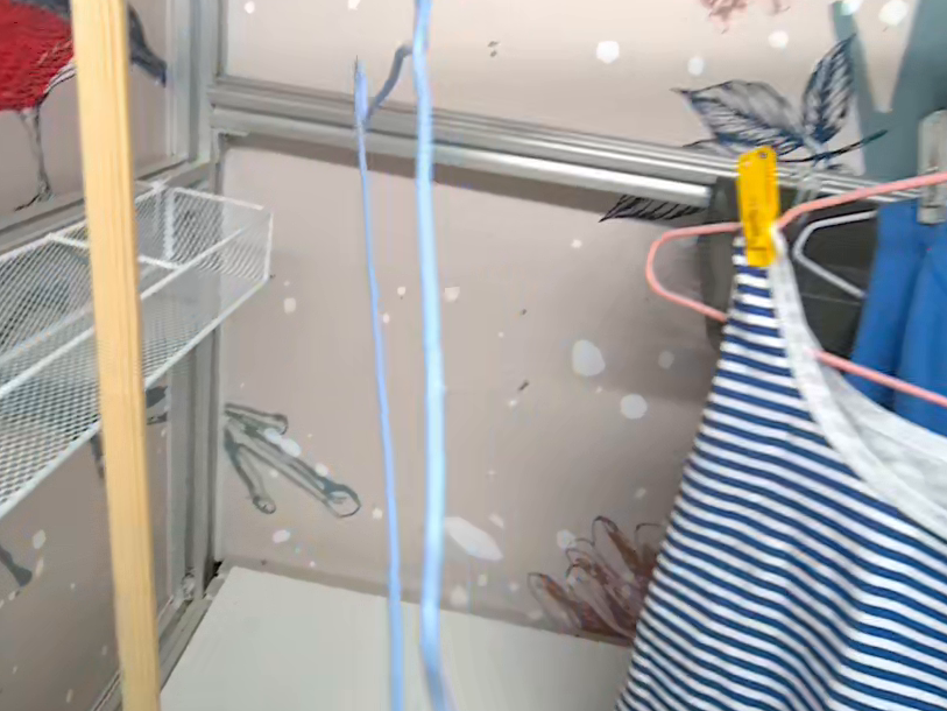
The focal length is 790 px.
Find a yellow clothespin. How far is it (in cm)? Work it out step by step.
Pixel: (756, 167)
Edge pixels: (755, 149), (765, 266)
Size in pixels = √((765 - 755)² + (266 - 149)²) = 117 px
Physical size ≈ 5.7 cm
Depth = focal length × physical size / size in pixels = 790 × 5.7 / 117 = 38.5 cm
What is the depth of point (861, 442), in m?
0.392
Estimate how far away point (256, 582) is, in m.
0.743
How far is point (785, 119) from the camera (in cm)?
62.3
